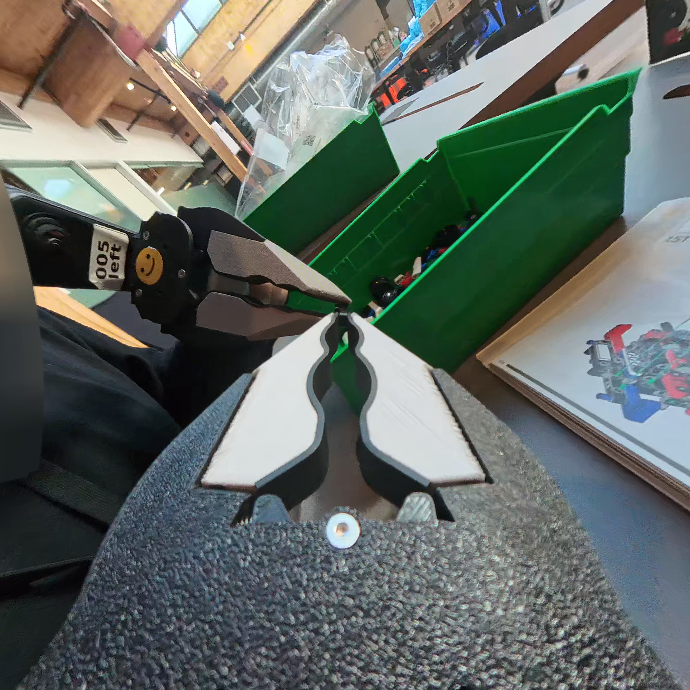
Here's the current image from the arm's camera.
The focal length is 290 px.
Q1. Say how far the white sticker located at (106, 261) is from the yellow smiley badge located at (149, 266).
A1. 2.3 cm

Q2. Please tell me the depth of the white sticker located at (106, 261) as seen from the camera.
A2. 18.3 cm

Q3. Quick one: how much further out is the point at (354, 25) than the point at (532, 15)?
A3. 263.6 cm

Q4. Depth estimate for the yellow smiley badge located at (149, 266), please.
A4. 19.9 cm

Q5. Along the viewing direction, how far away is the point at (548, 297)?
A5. 24.3 cm

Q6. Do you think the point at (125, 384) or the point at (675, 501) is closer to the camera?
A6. the point at (675, 501)

